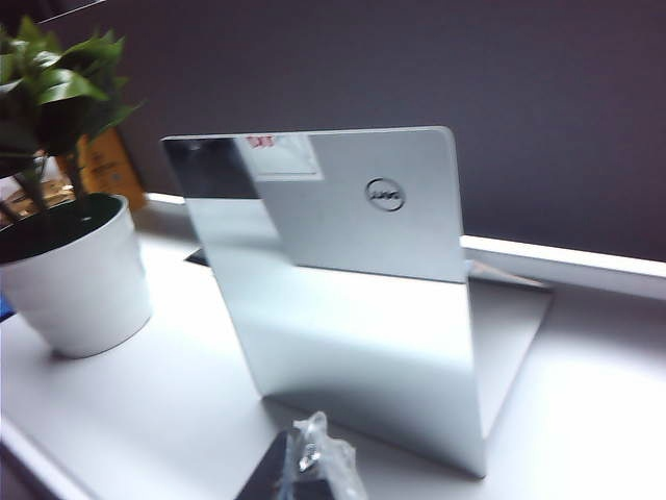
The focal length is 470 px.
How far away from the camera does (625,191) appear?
0.419m

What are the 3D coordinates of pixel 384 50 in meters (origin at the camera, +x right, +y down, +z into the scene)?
(0.047, -0.203, 0.487)

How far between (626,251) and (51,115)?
534 millimetres

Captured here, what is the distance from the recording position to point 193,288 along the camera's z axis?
612 millimetres

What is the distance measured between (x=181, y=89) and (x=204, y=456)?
552mm

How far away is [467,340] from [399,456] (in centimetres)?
12.8

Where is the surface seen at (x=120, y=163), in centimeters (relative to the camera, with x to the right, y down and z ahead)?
(-41.0, -16.0, 89.2)

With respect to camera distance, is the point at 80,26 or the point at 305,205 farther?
the point at 80,26

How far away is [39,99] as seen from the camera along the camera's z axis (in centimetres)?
38.5

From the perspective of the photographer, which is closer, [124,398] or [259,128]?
[124,398]

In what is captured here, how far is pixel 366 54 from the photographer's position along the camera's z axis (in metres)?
0.500

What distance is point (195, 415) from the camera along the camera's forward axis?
41.1 centimetres

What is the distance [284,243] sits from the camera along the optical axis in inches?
11.32

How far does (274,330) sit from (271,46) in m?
0.383

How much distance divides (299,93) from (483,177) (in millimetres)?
248

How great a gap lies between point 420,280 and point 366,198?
5.2cm

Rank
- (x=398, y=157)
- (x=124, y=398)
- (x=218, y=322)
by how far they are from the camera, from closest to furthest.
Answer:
(x=398, y=157), (x=124, y=398), (x=218, y=322)

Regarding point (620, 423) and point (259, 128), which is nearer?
point (620, 423)

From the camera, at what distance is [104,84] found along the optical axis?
1.438 feet

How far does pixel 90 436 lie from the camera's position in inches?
16.27

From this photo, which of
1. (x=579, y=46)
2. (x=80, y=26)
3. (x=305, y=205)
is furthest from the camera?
(x=80, y=26)

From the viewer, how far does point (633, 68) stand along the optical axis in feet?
1.214

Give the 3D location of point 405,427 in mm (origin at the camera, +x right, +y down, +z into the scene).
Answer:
(45, 121, 322)
